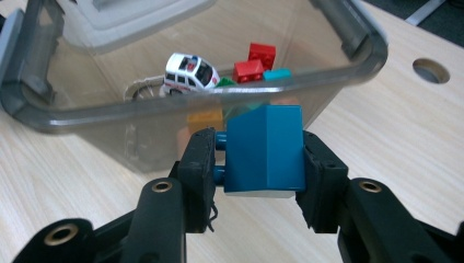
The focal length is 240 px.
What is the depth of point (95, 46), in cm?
31.2
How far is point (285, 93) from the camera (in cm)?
13.9
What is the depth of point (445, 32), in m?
1.408
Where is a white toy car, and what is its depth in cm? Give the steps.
Pixel: (190, 77)
Edges: (167, 72), (217, 82)
Apparent size = √((217 - 167)² + (82 - 72)²) = 51 px
Actual size ≈ 5.6 cm
Depth = focal length × actual size / apparent size = 240 × 5.6 / 51 = 26.4 cm
